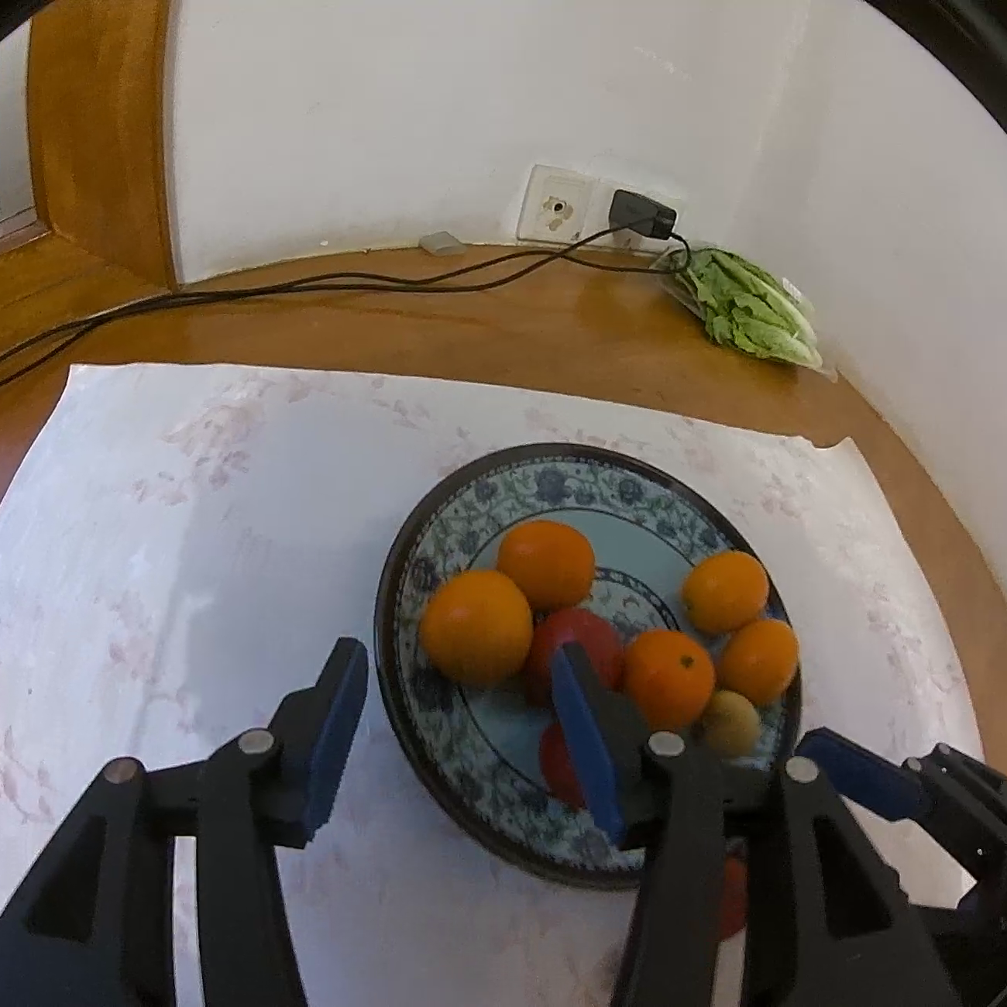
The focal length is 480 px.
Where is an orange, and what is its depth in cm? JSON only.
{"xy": [475, 625], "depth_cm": 13.1}
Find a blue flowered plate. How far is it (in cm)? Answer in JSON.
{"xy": [554, 473], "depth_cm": 20.2}
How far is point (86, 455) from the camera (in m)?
0.18
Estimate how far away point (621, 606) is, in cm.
17.9
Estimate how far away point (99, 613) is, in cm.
13.7
